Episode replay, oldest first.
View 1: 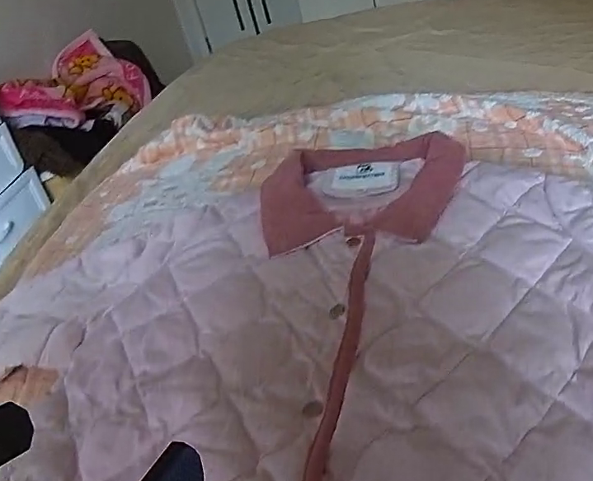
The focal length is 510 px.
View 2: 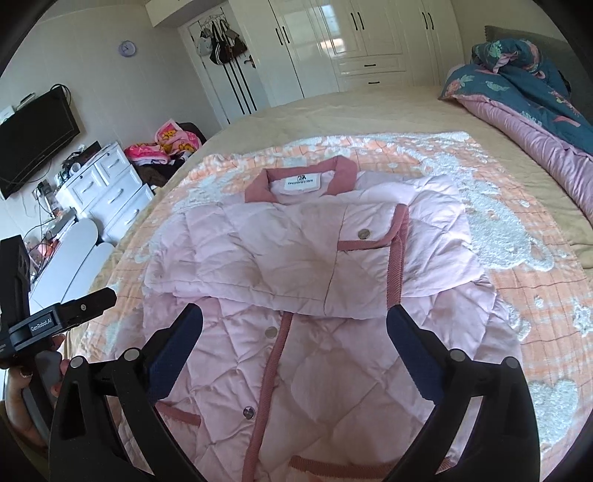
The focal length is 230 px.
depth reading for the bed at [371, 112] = 0.827 m
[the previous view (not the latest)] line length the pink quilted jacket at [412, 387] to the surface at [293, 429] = 0.089 m
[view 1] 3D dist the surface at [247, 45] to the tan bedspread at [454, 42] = 0.784 m
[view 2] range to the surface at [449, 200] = 0.262 m
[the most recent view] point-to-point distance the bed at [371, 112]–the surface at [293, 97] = 1.786 m
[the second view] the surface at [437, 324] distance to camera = 0.192 m
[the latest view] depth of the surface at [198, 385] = 0.211 m
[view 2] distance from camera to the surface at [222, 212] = 0.375 m
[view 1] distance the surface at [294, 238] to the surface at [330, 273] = 0.082 m
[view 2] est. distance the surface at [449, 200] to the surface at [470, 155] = 0.316 m
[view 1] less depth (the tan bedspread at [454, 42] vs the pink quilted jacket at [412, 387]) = The pink quilted jacket
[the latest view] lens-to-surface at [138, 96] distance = 1.539 m
